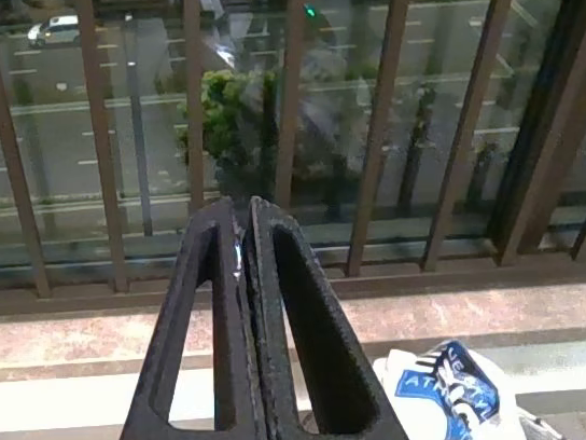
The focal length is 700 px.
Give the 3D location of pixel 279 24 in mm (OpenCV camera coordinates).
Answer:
(-22, -243, 889)

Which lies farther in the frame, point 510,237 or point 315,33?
point 510,237

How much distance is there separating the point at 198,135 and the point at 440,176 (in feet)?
1.286

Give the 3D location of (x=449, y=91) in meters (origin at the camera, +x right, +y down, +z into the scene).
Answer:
(0.207, -0.176, 1.017)

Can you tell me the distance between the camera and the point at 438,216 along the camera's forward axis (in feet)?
3.799

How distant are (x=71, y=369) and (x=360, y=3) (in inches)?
27.41

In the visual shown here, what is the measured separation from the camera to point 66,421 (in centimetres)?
120.4

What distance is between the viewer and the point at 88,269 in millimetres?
1109

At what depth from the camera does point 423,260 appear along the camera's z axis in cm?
121.2

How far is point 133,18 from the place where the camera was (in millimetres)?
843

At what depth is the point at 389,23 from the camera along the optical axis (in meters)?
0.912

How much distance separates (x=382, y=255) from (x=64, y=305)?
1.779 ft

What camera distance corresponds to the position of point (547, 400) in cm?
137.5

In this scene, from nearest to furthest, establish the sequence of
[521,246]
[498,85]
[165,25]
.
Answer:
[165,25] < [498,85] < [521,246]

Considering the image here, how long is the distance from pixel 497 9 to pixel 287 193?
0.364 meters

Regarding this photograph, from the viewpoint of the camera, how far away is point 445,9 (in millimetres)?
927

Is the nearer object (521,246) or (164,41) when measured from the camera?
(164,41)

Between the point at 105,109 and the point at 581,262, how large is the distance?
0.833m

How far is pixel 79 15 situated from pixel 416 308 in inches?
28.54

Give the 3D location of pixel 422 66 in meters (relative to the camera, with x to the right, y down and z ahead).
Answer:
(0.165, -0.203, 0.980)

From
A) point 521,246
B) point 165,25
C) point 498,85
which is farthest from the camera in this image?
point 521,246

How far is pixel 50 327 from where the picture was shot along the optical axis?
1.116 metres

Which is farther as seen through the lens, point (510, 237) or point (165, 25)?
point (510, 237)
